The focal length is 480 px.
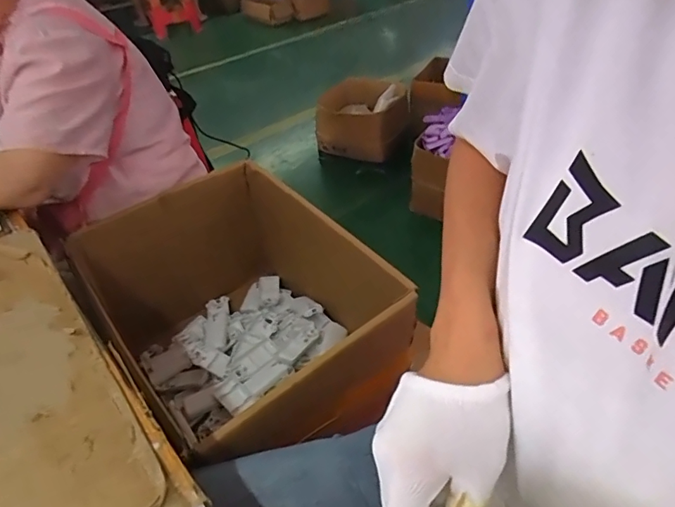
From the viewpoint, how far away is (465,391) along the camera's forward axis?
0.906ft

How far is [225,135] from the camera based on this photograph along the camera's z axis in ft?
6.654

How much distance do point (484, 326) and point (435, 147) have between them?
1269 mm

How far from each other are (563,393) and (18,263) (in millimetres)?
581

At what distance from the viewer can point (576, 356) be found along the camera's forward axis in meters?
0.240

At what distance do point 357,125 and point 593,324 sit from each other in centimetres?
160.7

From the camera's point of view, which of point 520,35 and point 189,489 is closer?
point 520,35

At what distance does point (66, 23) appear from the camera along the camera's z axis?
69.0cm

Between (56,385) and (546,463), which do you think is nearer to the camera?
(546,463)

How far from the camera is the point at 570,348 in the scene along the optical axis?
0.242 metres

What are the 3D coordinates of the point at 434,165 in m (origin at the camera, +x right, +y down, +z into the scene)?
(0.307, -0.281, 1.510)

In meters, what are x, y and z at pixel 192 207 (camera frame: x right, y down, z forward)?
(-0.251, -0.079, 0.820)

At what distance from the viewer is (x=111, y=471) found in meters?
0.361

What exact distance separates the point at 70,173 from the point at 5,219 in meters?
0.139

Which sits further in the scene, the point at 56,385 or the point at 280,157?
the point at 280,157

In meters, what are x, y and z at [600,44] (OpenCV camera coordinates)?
(0.116, -0.092, 0.209)

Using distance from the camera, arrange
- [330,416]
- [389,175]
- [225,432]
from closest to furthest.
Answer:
1. [225,432]
2. [330,416]
3. [389,175]

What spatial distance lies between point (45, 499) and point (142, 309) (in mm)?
582

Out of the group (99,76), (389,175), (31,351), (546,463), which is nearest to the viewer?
(546,463)

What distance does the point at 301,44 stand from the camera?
8.687 feet

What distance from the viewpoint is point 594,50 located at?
212 mm

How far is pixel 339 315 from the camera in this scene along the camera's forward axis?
2.841 feet

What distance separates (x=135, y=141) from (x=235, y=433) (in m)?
0.539
